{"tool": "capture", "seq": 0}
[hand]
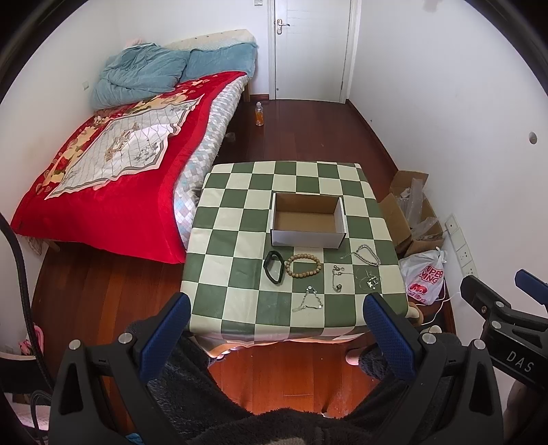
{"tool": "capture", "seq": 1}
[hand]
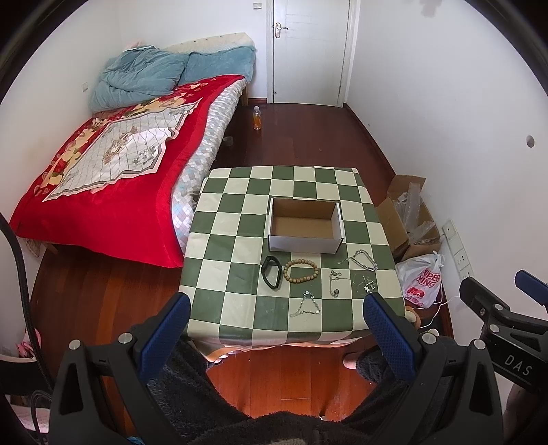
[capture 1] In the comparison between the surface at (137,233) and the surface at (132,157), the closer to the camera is the surface at (137,233).
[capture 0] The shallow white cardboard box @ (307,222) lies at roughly 580 mm from the camera.
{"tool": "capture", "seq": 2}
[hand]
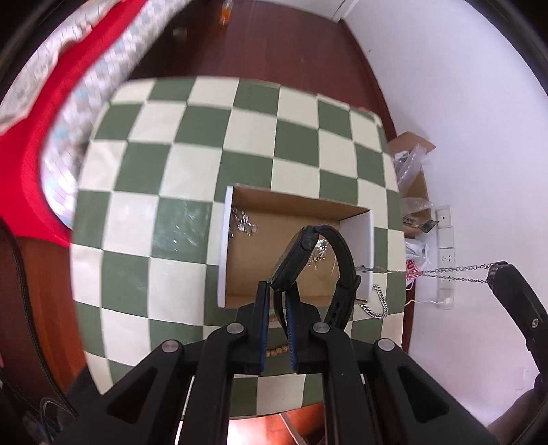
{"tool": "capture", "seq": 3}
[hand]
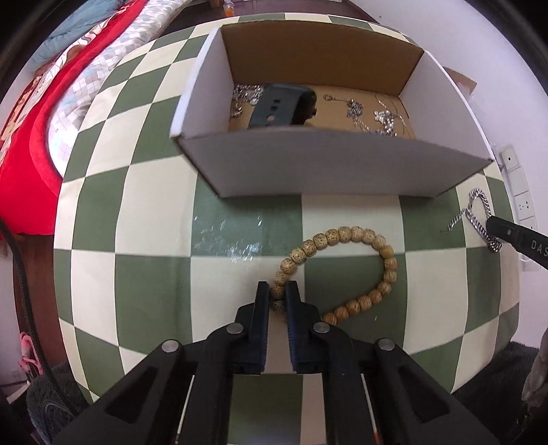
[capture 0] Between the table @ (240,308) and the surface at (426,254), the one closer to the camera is the table @ (240,308).
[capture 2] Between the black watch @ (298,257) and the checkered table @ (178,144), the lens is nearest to the black watch.
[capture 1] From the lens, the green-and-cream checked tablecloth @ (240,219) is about 599 mm away.
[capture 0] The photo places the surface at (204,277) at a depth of 488 mm.
